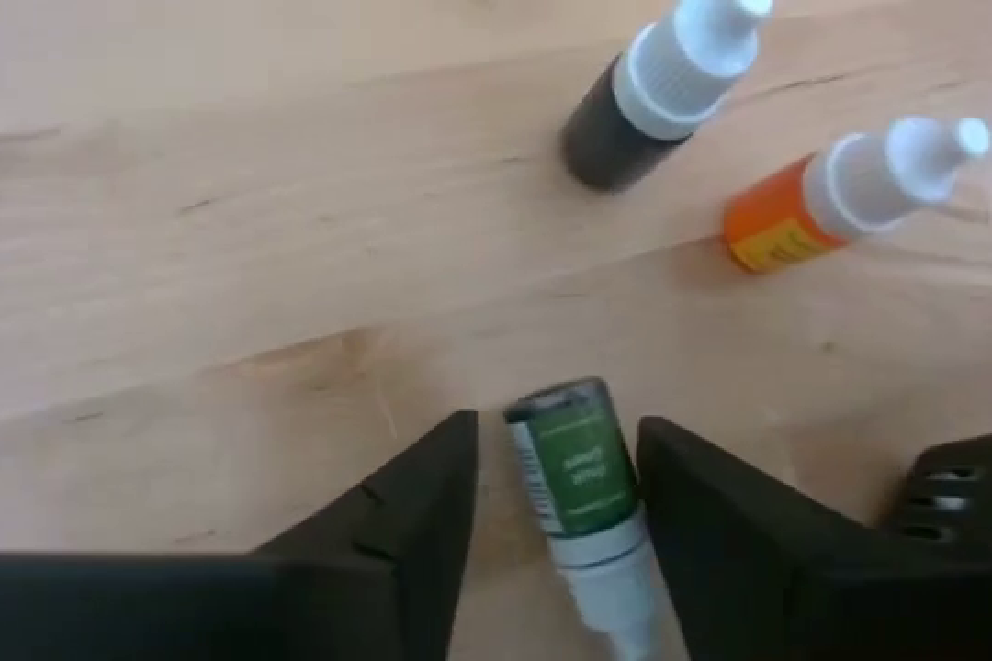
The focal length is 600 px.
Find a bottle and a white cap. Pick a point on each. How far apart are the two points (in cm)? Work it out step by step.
Bottle: at (842, 195), depth ≈ 9.4 cm
White cap: at (882, 175), depth ≈ 8.8 cm
Offset in the image plane ≈ 0.3 cm
Depth offset = 9.4 - 8.8 = 0.6 cm
Straight-line distance = sqrt(offset in the image plane^2 + depth offset^2) = sqrt(0.3^2 + 0.6^2) = 0.7 cm
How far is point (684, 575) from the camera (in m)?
0.083
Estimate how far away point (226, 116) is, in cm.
10.0
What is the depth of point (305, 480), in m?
0.098
